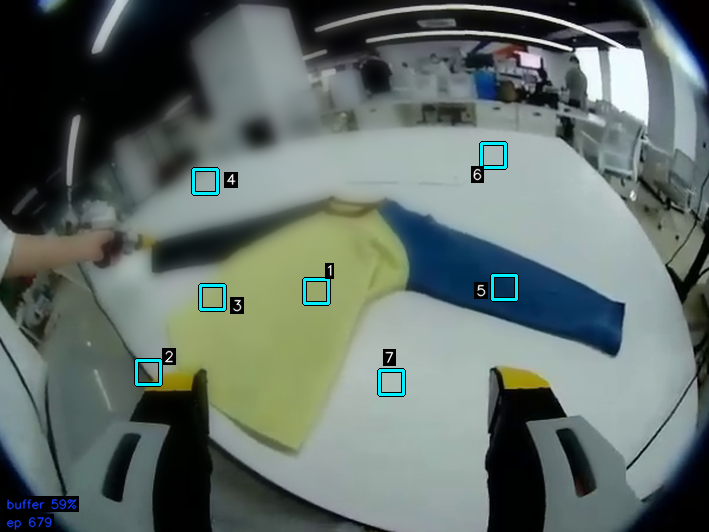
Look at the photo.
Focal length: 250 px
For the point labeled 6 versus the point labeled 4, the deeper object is the point labeled 4.
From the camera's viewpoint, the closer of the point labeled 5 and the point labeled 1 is the point labeled 5.
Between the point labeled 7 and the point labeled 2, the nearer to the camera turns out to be the point labeled 7.
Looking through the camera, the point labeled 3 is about 36cm away.
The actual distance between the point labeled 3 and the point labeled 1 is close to 19cm.
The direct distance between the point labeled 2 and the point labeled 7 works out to 36cm.
